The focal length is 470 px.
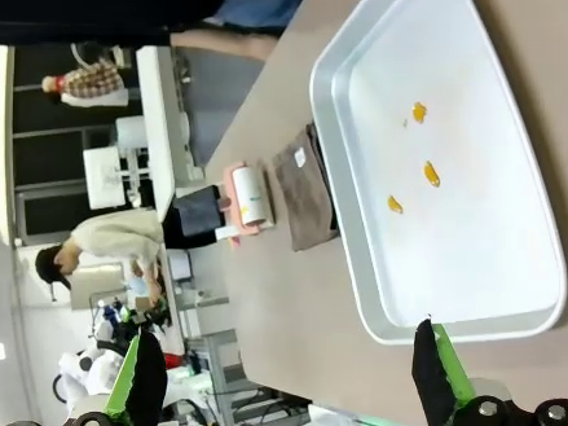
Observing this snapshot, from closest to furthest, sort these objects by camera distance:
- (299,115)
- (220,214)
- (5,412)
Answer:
(299,115)
(220,214)
(5,412)

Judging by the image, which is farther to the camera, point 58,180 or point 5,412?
point 58,180

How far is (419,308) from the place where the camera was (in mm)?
493

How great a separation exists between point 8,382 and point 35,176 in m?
2.482

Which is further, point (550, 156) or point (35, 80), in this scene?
point (35, 80)

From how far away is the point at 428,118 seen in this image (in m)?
0.438

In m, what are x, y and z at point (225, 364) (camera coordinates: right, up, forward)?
(-0.334, -0.884, 2.659)

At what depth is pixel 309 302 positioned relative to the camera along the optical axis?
76.9 centimetres

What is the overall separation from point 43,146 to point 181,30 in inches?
204.21

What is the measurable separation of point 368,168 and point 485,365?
260mm

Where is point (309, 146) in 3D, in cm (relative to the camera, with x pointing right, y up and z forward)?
(3.7, 9.3, 66.8)

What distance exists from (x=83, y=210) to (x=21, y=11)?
5181 millimetres

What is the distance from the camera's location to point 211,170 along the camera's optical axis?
1263mm

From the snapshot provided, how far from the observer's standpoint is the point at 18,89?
510.9 centimetres

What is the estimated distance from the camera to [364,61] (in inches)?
20.58

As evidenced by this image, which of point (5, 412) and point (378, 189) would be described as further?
point (5, 412)

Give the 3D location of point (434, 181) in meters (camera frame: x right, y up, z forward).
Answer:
(0.146, 0.029, 0.446)

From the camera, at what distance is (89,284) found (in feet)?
17.245

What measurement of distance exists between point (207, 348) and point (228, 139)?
165.3 centimetres

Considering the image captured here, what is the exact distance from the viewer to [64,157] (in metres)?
5.292

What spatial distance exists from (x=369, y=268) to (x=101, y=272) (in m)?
5.309

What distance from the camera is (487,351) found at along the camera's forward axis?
401mm

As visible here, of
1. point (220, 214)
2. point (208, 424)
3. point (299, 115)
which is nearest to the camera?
point (299, 115)
